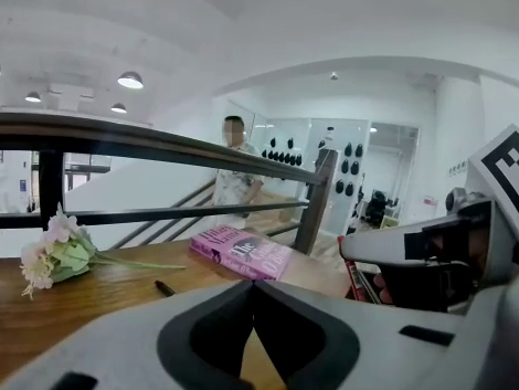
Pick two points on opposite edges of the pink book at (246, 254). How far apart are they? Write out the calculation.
Physical span ≈ 24.3 cm
Edges: (193, 237), (285, 267)
Span in pixels = sqrt((285 - 193)^2 + (267 - 237)^2) = 97 px
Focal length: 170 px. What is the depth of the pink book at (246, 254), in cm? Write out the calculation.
Depth = focal length * physical span / span in pixels = 170 * 24.3 / 97 = 42.6 cm
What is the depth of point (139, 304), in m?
0.210
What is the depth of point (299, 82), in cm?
316.1
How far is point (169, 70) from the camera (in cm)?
346.8
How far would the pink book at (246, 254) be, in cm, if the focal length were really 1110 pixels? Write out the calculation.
Depth = focal length * physical span / span in pixels = 1110 * 24.3 / 97 = 278.1 cm
